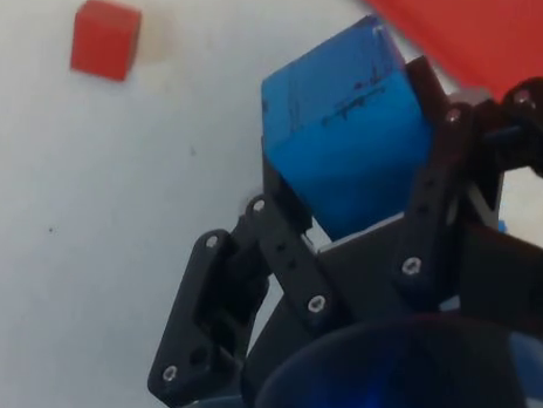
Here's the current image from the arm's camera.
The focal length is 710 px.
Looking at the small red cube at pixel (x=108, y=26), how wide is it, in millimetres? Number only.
31
